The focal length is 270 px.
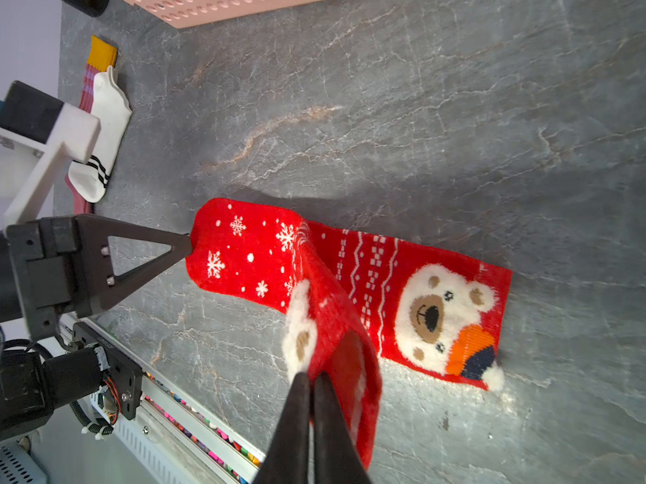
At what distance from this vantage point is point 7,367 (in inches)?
11.51

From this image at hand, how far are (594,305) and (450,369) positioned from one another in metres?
0.080

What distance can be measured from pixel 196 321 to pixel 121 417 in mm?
226

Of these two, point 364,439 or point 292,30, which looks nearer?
point 364,439

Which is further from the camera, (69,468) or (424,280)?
(69,468)

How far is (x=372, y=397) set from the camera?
0.101 metres

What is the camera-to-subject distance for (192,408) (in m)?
0.310

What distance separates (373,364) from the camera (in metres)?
0.101

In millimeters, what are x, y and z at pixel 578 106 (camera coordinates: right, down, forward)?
(136, -68, 151)

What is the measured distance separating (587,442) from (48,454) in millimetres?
819

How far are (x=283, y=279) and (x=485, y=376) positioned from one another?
15.1 centimetres

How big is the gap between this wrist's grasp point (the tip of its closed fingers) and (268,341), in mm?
166

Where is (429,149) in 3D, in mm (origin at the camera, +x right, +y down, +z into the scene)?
(70, -58, 185)

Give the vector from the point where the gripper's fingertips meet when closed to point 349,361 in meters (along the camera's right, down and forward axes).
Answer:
(0.014, -0.009, 0.001)

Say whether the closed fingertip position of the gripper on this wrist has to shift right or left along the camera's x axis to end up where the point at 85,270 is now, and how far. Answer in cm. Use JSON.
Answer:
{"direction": "left", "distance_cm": 14.7}

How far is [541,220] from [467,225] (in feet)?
0.118

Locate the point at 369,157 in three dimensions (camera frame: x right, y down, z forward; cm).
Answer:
(3.4, -5.9, 20.3)

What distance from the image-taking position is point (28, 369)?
0.305 meters

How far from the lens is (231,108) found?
265 millimetres

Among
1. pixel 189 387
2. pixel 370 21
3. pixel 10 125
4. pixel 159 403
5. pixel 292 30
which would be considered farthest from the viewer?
pixel 159 403

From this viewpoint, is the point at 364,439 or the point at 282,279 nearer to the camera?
the point at 364,439

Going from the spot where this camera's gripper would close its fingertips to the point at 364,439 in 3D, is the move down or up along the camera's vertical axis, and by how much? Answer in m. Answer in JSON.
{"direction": "down", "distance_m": 0.018}

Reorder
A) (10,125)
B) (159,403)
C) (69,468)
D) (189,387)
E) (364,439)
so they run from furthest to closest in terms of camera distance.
(69,468), (159,403), (189,387), (10,125), (364,439)

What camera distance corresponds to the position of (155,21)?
320 millimetres

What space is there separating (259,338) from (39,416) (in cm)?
29.5

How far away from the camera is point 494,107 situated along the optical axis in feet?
0.550

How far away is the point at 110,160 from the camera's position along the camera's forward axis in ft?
1.213
